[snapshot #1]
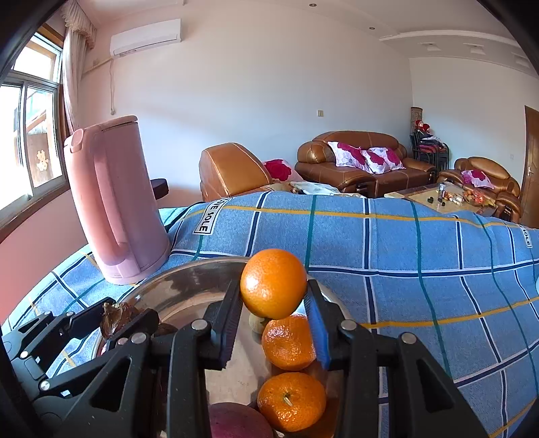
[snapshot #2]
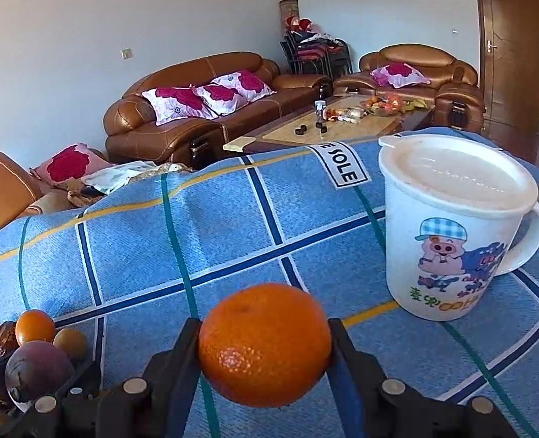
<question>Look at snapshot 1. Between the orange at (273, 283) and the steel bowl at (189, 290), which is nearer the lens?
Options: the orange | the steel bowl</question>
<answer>the orange</answer>
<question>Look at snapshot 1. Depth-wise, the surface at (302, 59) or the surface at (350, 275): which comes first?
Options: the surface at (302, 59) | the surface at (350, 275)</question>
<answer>the surface at (350, 275)</answer>
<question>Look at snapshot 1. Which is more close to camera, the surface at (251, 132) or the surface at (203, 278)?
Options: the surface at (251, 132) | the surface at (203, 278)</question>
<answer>the surface at (203, 278)</answer>
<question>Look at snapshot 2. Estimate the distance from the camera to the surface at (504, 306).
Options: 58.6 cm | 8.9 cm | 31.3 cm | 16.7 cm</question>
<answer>16.7 cm</answer>
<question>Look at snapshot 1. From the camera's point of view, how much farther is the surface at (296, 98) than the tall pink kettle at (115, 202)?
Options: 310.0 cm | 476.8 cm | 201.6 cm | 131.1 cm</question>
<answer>201.6 cm</answer>
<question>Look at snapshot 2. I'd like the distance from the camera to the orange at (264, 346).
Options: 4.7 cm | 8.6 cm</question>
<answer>8.6 cm</answer>
